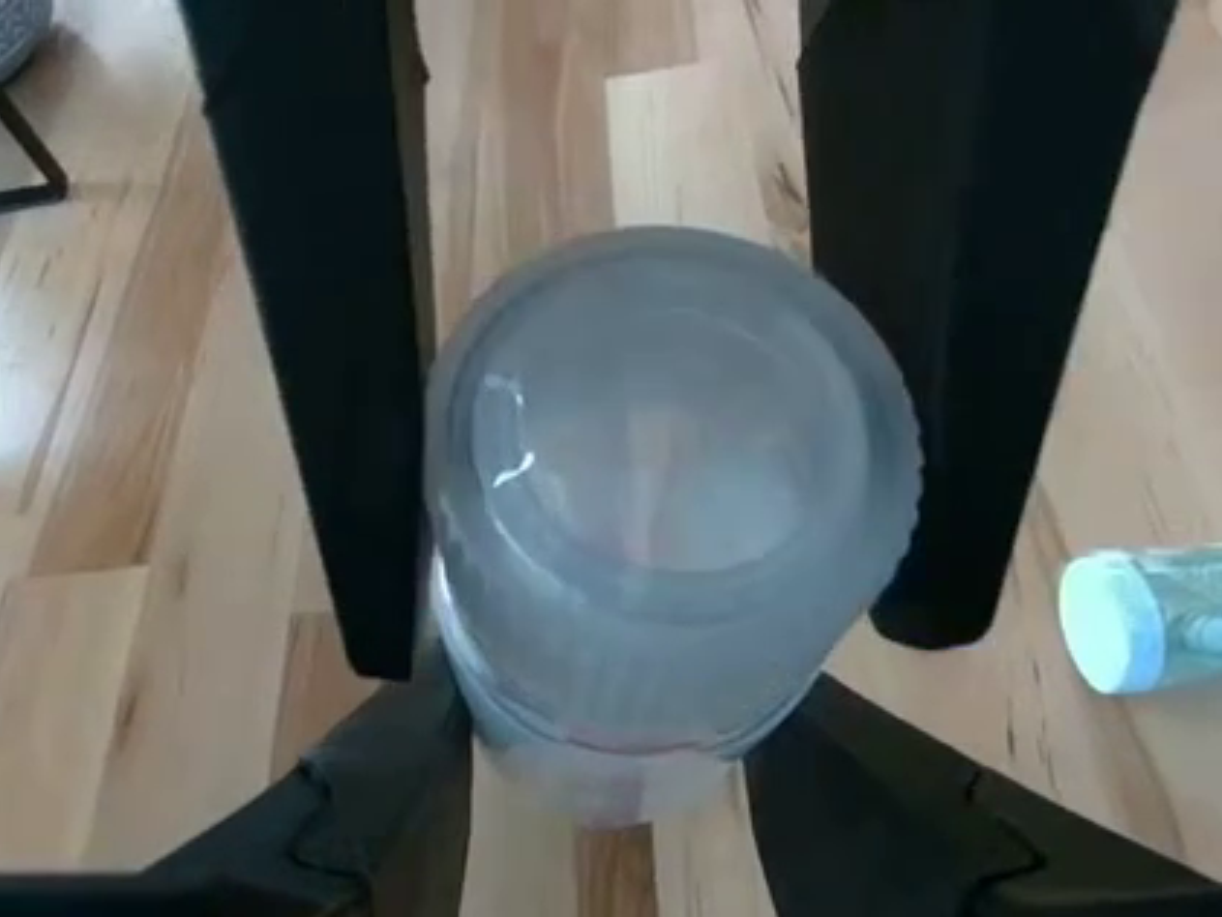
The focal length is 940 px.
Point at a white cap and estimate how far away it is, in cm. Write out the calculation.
Pixel: (1107, 610)
Endpoints: (1113, 552), (1113, 692)
Size in the image = 692 - 552 = 140 px
Physical size ≈ 2.8 cm
Depth = focal length * physical size / size in the image = 940 * 2.8 / 140 = 18.8 cm
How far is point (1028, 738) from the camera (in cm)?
18.9
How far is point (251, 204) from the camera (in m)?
0.070
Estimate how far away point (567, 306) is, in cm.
6.9
